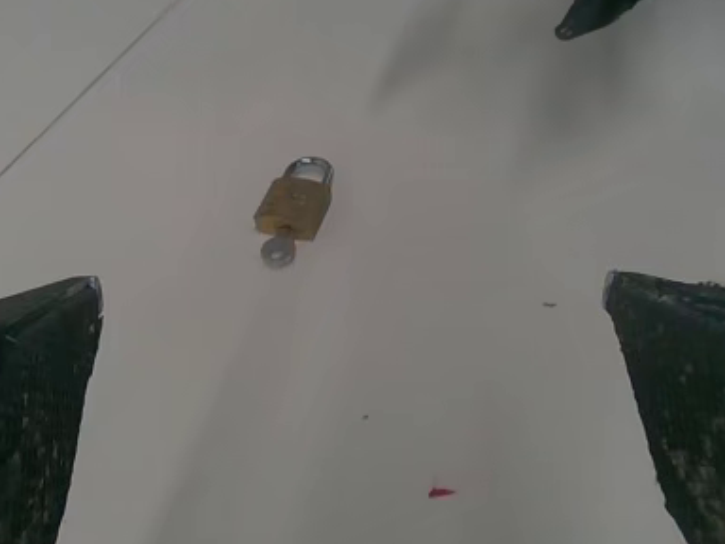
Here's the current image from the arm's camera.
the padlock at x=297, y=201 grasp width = 0.9 inches
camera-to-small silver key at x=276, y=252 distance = 10.5 inches
